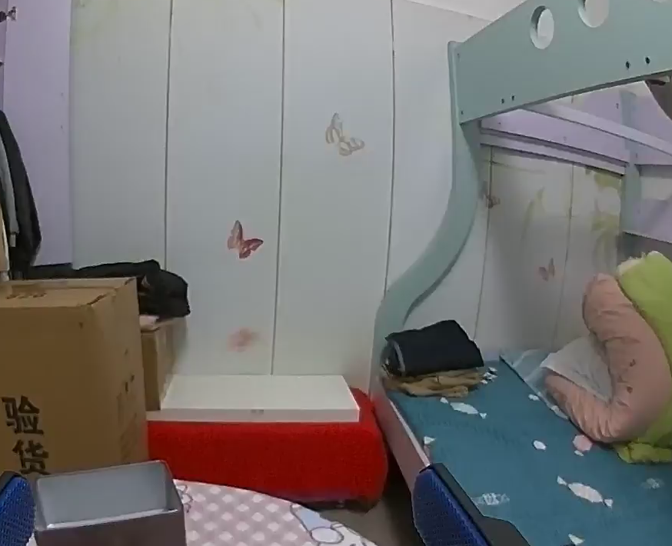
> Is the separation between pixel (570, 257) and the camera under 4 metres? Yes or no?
Yes
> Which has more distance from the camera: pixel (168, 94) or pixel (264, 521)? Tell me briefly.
The more distant is pixel (168, 94).
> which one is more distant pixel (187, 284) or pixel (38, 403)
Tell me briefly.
Pixel (187, 284) is the farther one.
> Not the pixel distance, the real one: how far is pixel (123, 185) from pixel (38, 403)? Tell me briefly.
The distance is about 0.90 metres.
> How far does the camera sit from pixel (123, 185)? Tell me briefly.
It's about 1.55 metres away.
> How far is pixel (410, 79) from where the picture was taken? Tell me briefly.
1.67 metres, roughly.
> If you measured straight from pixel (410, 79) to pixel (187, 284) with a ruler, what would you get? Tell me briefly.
That's roughly 1.13 metres.
